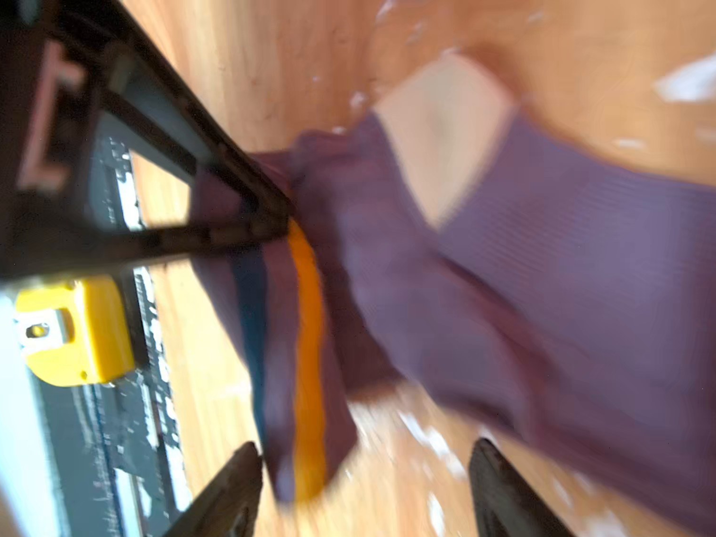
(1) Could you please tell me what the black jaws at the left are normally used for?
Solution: They are normally used for gripping and holding objects.
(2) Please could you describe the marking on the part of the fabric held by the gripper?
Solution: It has an orange stripe running beside a dark blue stripe.
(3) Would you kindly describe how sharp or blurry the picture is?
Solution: The picture is rather soft and blurry, especially toward the right side.
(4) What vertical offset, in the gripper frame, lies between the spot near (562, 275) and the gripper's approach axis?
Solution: 0.042m up.
